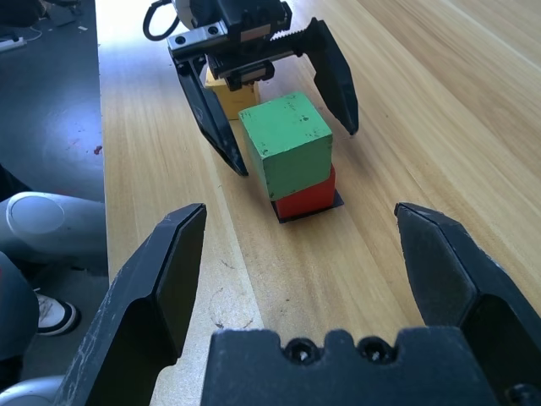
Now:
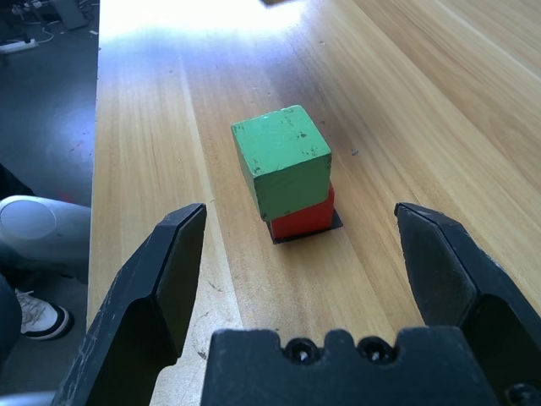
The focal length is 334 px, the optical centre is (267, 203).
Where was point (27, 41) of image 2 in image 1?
[15, 40]
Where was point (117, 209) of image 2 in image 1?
[130, 197]
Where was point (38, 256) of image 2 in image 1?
[49, 250]
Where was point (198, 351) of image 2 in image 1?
[216, 323]
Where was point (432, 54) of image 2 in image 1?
[423, 38]
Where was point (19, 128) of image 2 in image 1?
[13, 128]
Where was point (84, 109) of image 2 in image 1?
[79, 106]
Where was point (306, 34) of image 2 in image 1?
[300, 23]
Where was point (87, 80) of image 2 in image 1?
[81, 77]
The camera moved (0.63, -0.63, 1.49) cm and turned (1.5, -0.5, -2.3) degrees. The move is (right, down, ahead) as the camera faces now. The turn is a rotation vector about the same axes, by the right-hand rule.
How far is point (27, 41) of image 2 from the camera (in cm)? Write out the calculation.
Match in image 1: (15, 40)
Lens distortion: small
With the camera's turn undone = (15, 40) rotated by (-1.5, 0.5, 2.3) degrees = (29, 42)
Parallax in x = 29 - 27 = 2 px, too small to triangulate
Depth by eye ≈ 190.0 cm
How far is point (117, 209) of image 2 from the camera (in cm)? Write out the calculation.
Match in image 1: (130, 197)
Lens distortion: small
With the camera's turn undone = (130, 197) rotated by (-1.5, 0.5, 2.3) degrees = (134, 200)
Parallax in x = 134 - 117 = 17 px
Pixels from centre = 134 - 267 = -133 px
Depth = (focal length · move right - pixels from centre · move ahead) / parallax = (334 · 0.63 - (-133) · 1.49) / 17 = (210.42 - (-198.17)) / 17 = 408.59 / 17 = 24.0 cm
